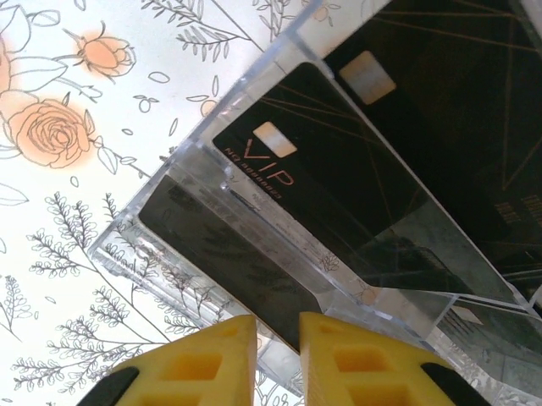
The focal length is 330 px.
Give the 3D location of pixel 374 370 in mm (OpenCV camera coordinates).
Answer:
(22, 36, 71)

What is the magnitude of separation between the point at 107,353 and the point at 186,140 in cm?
10.2

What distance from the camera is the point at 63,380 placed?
142 mm

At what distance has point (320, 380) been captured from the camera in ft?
0.195

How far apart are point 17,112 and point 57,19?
40mm

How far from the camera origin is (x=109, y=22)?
0.135 meters

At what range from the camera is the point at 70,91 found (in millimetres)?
133

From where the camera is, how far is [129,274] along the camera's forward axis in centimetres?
14.7

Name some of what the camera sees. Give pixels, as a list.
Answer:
- clear plastic tray (212, 161)

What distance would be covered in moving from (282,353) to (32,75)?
171mm

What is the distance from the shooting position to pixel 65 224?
0.137 m

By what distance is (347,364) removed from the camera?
7.2 cm

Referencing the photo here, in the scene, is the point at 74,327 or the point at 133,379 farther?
the point at 74,327

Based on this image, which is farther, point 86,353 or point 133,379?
point 86,353

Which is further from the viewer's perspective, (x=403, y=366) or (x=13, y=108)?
(x=13, y=108)

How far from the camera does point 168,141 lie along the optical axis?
0.484ft

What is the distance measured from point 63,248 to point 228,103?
0.095 metres

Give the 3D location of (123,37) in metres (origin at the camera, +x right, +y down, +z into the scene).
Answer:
(-0.063, -0.069, 0.137)
